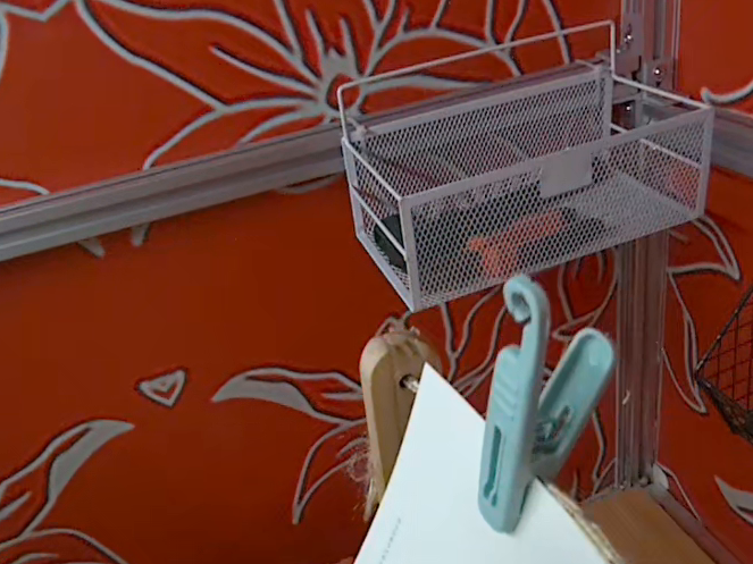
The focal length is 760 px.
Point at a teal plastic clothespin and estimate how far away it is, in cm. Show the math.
Pixel: (538, 421)
Opposite edges: (490, 400), (590, 414)
Size in the image = sqrt((590 - 490)^2 + (414 - 400)^2) = 101 px
Real size: about 2.5 cm
Depth = focal length * real size / size in the image = 760 * 2.5 / 101 = 18.8 cm
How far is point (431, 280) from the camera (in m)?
0.543
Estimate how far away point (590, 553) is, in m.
0.190
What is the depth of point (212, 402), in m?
0.704
